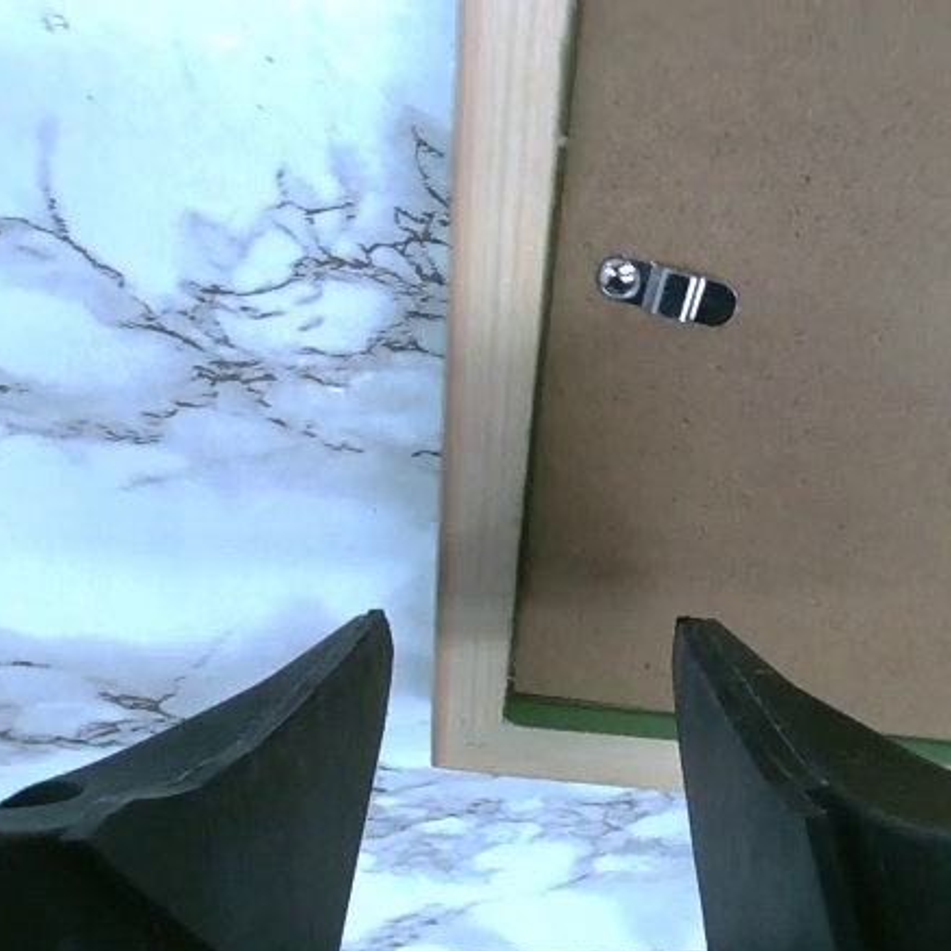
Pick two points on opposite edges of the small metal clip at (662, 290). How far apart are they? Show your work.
Actual size ~ 2.4 cm
Opposite edges: (600, 274), (735, 309)
Size in pixels = sqrt((735 - 600)**2 + (309 - 274)**2) = 139 px
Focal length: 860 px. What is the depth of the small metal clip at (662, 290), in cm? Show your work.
Distance from the camera = focal length * actual size / size in pixels = 860 * 2.4 / 139 = 14.8 cm
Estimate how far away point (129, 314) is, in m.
0.16
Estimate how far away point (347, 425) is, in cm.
16.7
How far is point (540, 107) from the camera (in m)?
0.12
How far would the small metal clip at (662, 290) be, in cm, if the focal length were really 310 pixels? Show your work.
Distance from the camera = focal length * actual size / size in pixels = 310 * 2.4 / 139 = 5.4 cm
